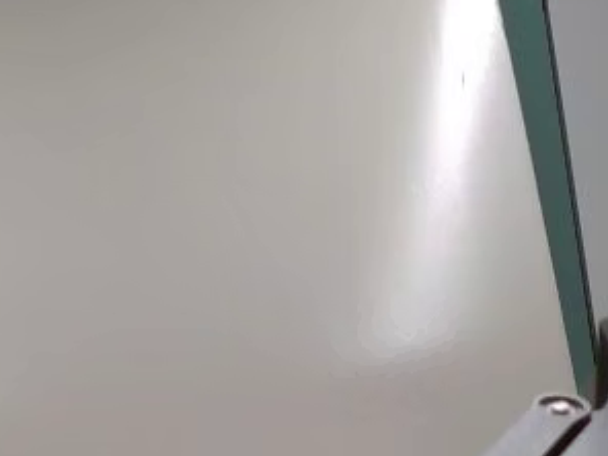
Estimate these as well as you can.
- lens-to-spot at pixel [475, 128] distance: 148 cm
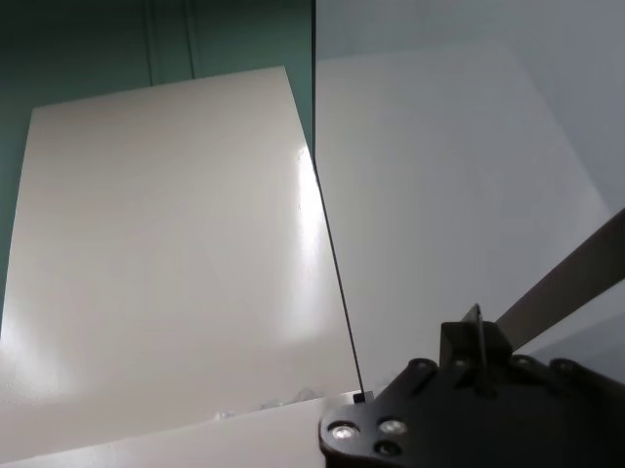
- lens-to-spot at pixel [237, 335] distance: 136 cm
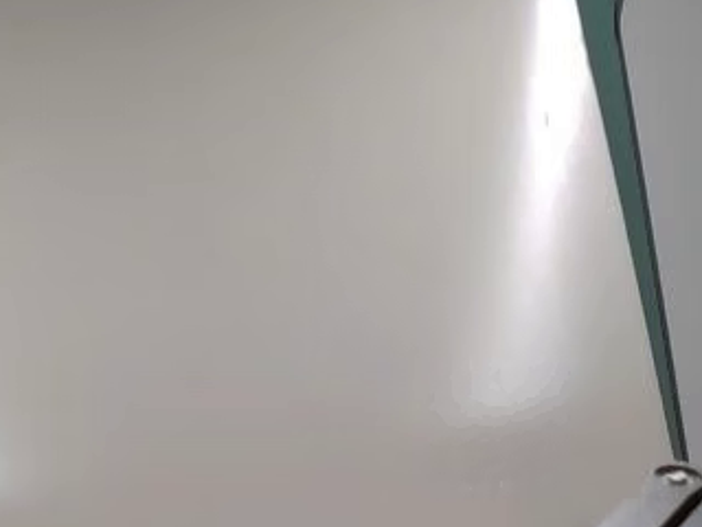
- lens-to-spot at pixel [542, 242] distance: 143 cm
